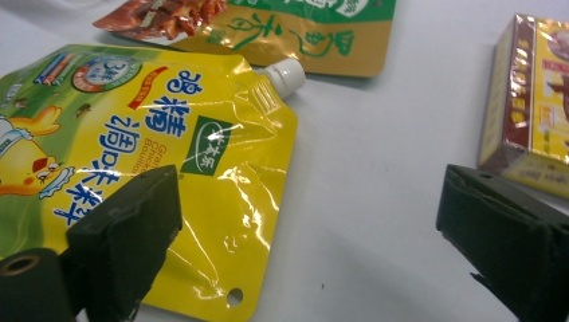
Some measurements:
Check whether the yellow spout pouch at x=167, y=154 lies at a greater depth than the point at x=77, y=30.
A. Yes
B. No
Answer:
B
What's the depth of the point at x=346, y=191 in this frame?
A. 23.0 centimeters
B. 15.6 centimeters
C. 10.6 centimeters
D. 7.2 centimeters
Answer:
B
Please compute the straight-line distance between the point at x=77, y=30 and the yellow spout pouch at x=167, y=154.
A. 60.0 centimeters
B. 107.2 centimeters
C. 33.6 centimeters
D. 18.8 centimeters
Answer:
D
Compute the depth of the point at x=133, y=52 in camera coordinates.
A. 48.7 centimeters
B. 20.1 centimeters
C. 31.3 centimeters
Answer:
B
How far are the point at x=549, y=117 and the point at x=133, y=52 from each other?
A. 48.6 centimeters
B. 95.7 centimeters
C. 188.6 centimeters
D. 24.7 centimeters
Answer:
D
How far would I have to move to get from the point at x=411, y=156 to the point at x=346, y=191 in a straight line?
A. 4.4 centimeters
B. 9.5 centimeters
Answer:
A
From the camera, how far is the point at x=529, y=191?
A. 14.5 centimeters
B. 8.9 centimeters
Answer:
A
